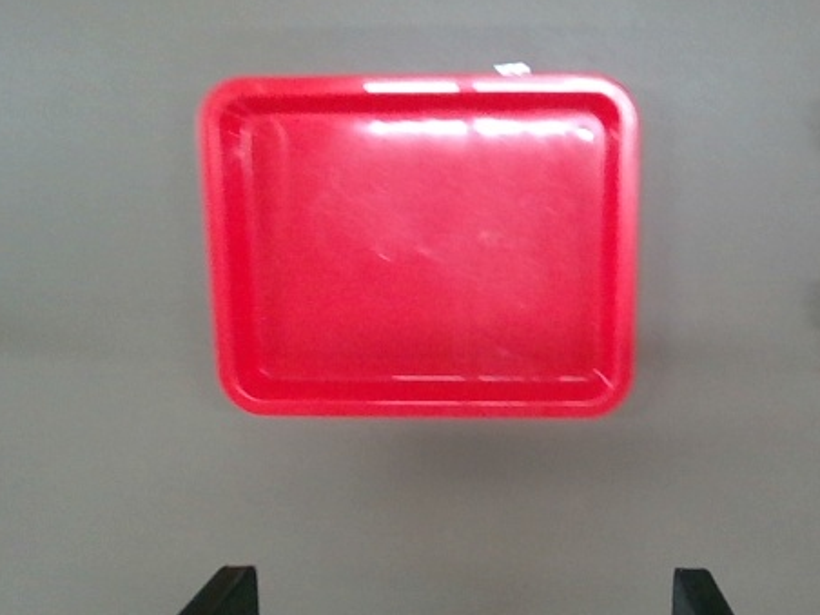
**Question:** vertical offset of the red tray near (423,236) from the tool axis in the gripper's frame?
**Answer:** Move the gripper 9.2 centimeters up.

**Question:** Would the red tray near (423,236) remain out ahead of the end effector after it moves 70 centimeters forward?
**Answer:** No

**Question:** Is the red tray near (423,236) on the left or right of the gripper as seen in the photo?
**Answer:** My answer: left.

